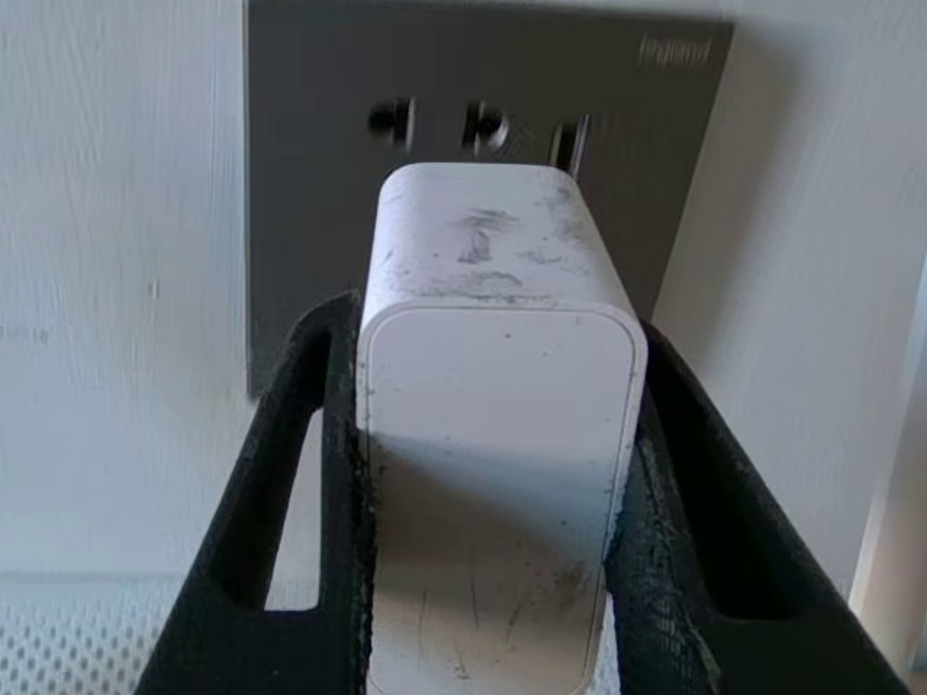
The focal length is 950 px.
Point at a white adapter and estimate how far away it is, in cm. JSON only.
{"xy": [501, 346], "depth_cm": 9.3}
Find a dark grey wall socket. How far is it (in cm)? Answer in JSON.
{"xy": [398, 80], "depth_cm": 18.1}
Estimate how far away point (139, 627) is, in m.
0.26
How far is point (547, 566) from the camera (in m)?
0.11
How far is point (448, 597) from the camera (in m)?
0.11
